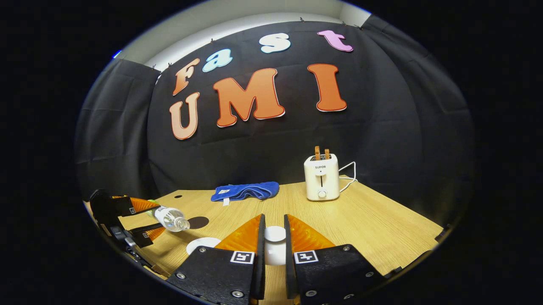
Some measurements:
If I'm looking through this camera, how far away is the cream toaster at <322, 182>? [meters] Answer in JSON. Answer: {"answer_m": 0.412}
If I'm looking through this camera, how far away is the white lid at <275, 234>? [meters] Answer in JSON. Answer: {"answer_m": 0.109}
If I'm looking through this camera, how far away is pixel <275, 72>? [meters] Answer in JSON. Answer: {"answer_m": 0.572}
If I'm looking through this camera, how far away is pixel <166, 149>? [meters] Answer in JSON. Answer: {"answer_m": 0.747}
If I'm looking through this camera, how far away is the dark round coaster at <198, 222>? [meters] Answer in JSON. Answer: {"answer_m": 0.368}
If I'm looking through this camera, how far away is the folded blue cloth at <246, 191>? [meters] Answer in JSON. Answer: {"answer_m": 0.580}
